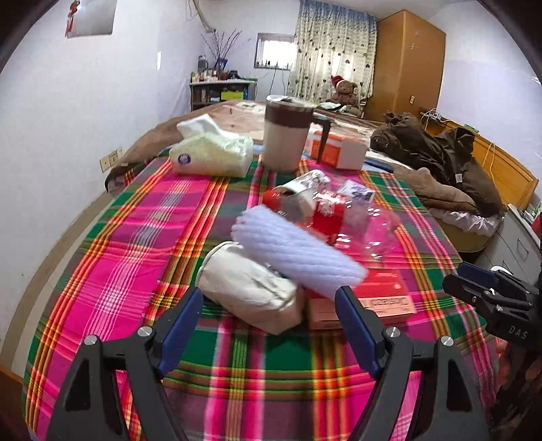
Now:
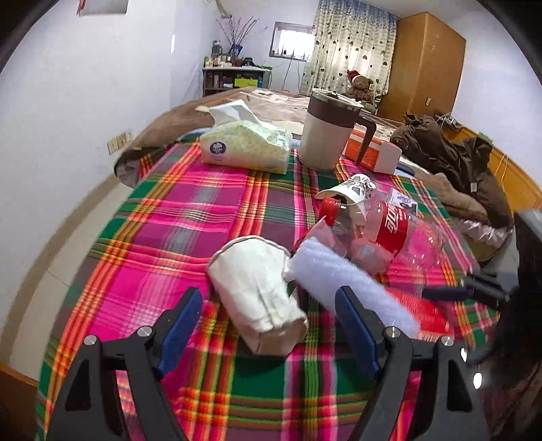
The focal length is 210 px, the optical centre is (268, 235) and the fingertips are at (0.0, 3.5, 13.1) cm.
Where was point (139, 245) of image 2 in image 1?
[114, 241]
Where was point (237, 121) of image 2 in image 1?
[200, 134]
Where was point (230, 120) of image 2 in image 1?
[195, 133]
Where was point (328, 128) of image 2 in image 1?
[283, 131]
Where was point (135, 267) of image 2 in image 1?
[110, 258]
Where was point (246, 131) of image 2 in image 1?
[207, 142]
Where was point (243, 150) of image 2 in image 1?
[205, 159]
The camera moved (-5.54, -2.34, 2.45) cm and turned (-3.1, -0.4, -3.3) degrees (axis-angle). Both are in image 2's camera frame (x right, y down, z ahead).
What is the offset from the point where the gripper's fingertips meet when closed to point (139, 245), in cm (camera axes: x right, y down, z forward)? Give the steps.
In image 1: (114, 241)
Lens distortion: too large to triangulate
Estimated depth ≈ 17.8 cm
Right of the camera ≈ -12.7 cm
Down from the camera ≈ 1.0 cm
Offset = (right, down, depth) - fingertips = (-12.7, 1.0, 17.8) - (0.0, 3.5, 13.1) = (-12.7, -2.5, 4.7) cm
Is that point where the fingertips would close? no
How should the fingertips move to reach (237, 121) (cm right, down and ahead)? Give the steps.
In image 1: (200, 134)
Lens distortion: too large to triangulate
Estimated depth ≈ 28.0 cm
Right of the camera ≈ -4.6 cm
Down from the camera ≈ -17.0 cm
Offset = (right, down, depth) - fingertips = (-4.6, -17.0, 28.0) - (0.0, 3.5, 13.1) = (-4.6, -20.5, 14.9) cm
Is that point where the fingertips would close? no
